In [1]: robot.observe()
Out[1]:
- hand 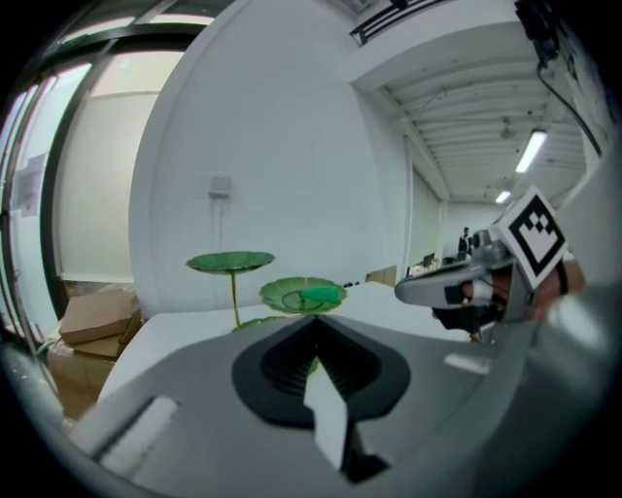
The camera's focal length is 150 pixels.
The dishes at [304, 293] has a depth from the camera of 338 mm.
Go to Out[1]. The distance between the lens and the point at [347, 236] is 1019 mm.
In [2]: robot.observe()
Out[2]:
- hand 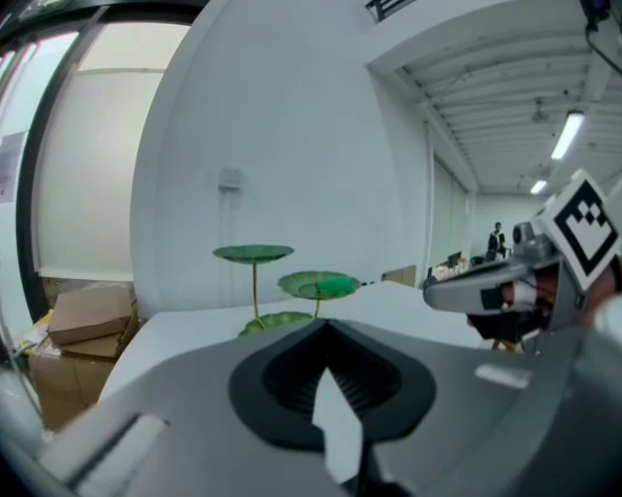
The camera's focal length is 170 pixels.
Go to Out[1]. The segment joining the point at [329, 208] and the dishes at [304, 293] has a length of 673 mm.
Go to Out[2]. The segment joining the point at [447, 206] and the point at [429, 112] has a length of 2020 mm.
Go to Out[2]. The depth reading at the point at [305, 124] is 764 mm.
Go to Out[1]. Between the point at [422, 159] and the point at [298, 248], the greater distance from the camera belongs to the point at [422, 159].
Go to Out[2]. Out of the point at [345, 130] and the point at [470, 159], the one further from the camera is the point at [470, 159].
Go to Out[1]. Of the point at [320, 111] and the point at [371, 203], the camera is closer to the point at [320, 111].
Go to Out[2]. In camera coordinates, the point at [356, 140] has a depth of 966 mm.
